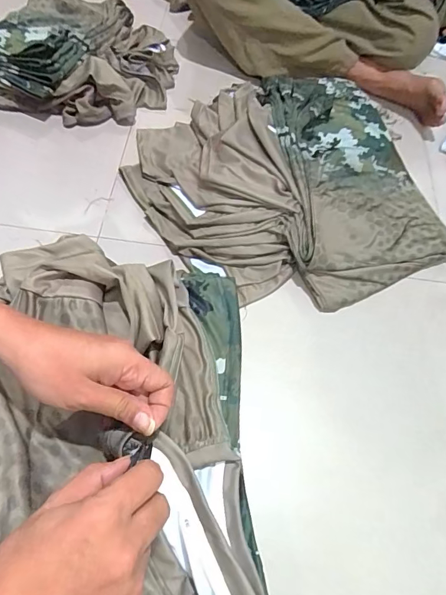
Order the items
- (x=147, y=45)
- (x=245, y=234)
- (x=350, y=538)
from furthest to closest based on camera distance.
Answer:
(x=147, y=45) → (x=245, y=234) → (x=350, y=538)

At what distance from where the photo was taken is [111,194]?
2.431ft

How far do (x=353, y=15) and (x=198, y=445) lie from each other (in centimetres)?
92.2

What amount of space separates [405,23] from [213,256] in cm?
61.4

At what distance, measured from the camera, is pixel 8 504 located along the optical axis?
31.4cm

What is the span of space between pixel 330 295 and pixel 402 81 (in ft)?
1.760

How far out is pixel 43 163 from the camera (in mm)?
768

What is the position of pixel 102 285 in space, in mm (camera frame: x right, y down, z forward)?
(-124, -11, 419)

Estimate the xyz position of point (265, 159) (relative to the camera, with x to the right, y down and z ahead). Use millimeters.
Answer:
(65, -221, 692)

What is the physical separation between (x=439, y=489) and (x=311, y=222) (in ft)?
1.317

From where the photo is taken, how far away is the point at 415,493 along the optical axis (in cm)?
54.6

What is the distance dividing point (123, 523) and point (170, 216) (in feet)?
1.752

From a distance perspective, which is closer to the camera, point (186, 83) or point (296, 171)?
point (296, 171)

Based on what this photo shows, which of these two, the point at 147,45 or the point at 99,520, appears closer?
the point at 99,520

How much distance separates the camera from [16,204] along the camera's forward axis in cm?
71.1

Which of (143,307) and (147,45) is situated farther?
(147,45)

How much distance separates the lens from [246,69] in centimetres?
92.6

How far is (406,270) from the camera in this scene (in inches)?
27.89

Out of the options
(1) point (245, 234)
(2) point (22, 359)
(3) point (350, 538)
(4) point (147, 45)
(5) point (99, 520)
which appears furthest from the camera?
(4) point (147, 45)

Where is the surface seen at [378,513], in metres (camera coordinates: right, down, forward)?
(0.194, 0.274, 0.533)

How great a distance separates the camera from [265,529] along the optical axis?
0.526 metres

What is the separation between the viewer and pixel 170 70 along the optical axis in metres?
0.902

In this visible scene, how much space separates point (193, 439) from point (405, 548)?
0.302 metres
